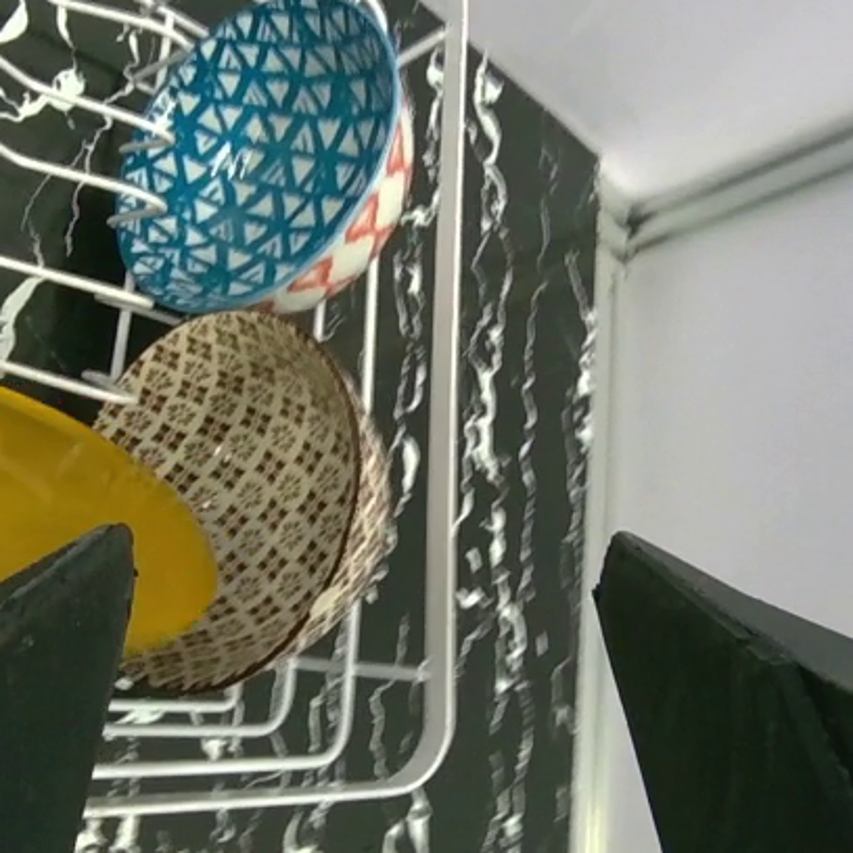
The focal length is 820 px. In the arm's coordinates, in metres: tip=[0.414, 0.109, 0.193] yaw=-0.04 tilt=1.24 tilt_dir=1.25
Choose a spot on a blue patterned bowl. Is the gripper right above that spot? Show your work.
Blue patterned bowl: at (260, 147)
Spot straight below the gripper: (32, 608)
Offset right in the image ≈ 0.051 m
Offset up in the image ≈ 0.177 m
Image right, in the arm's axes = (cos(yaw), sin(yaw)) = (cos(-0.04), sin(-0.04)) = (0.999, -0.040)
Image up, in the arm's axes = (-sin(yaw), cos(yaw)) = (0.040, 0.999)
Move = offset right × image right + offset up × image up = 0.051 × (0.999, -0.040) + 0.177 × (0.040, 0.999) = (0.058, 0.175) m
Goal = tip + move = (0.414, 0.109) + (0.058, 0.175) = (0.472, 0.284) m
Distance to move = √(0.058² + 0.175²) = 0.184 m
Lined up (within 0.02 m)? 0.184 ≥ 0.02, so no
